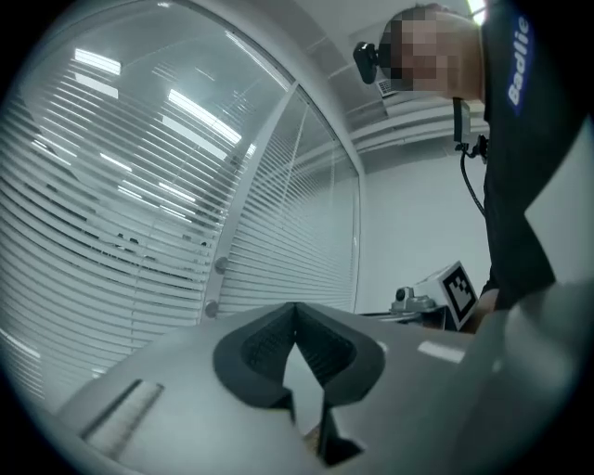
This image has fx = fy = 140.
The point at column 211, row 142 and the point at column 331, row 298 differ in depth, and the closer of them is the point at column 211, row 142.
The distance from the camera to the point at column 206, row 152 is 27 cm.
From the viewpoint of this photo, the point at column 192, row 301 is 23 cm away.
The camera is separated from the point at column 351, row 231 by 97 cm.
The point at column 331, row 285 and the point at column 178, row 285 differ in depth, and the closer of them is the point at column 178, row 285.
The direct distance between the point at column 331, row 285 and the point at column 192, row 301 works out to 62 cm.
